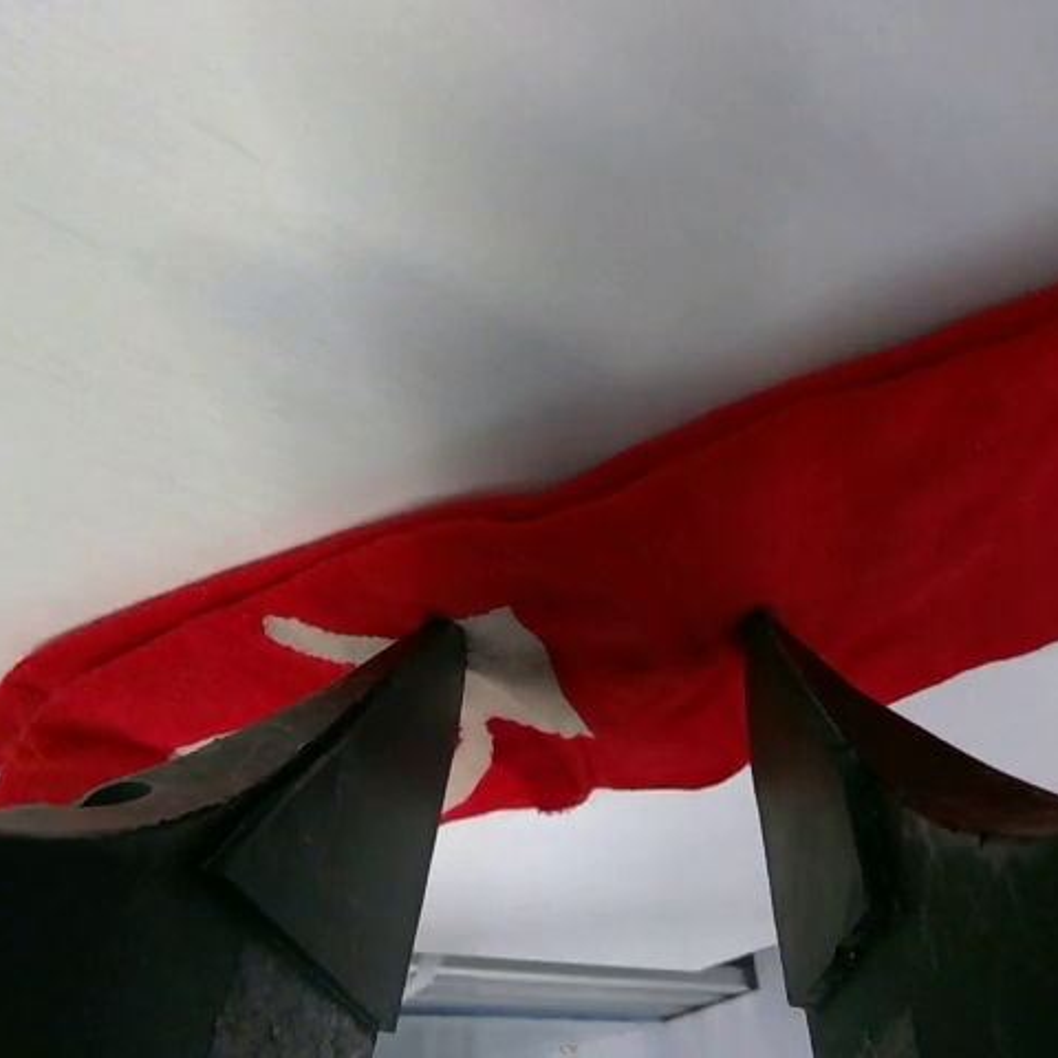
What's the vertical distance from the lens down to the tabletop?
It's 8.2 centimeters up.
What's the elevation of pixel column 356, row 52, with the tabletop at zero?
Its height is 0.0 centimeters.
